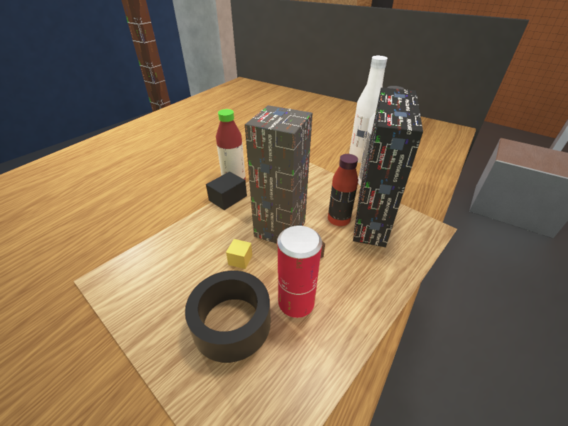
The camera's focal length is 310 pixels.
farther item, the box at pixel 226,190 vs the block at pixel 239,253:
box
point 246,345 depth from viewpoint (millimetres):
368
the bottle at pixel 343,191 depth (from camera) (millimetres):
522
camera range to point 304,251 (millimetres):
345
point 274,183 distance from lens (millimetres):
455
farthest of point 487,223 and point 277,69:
point 487,223
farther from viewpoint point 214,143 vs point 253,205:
point 214,143
